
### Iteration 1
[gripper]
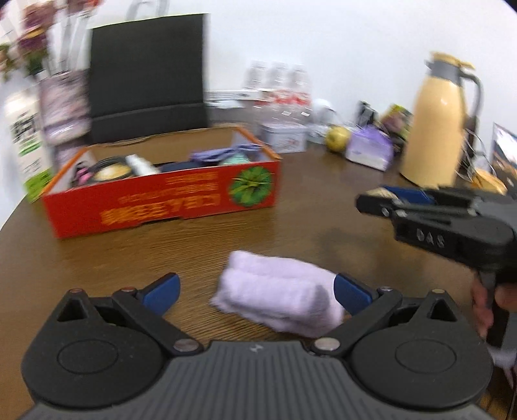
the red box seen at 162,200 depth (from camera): 0.279 m.
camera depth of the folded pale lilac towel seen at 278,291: 0.164 m.
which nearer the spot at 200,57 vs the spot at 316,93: The spot at 200,57.

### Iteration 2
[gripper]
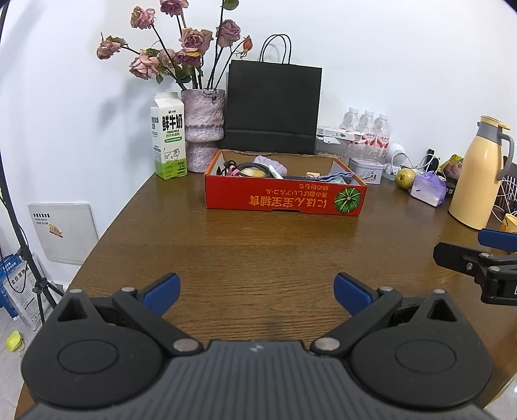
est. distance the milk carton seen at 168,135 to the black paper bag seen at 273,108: 0.289 m.
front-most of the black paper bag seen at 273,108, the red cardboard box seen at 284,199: The red cardboard box.
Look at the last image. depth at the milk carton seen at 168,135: 0.570 m.
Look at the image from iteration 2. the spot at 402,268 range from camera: 0.335 m.
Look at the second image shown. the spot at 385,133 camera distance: 0.729 m.
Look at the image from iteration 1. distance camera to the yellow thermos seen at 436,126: 0.370 m.
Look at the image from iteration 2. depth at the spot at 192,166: 0.667 m.
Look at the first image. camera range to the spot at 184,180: 0.275 m.
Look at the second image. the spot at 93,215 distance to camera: 0.827 m.
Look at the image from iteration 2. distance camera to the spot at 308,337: 0.230 m.
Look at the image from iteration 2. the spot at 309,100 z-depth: 0.594 m.
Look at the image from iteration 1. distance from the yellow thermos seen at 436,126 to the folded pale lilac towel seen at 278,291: 0.474 m.
